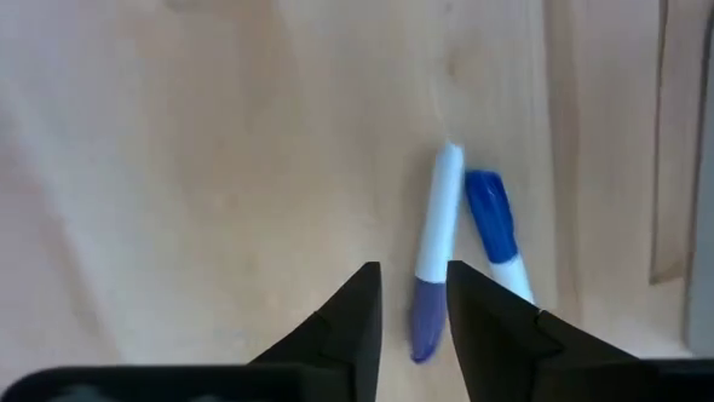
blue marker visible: True.
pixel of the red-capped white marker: Not in this picture.
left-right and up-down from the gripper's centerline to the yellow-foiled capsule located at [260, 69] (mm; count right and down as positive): Not in this picture.
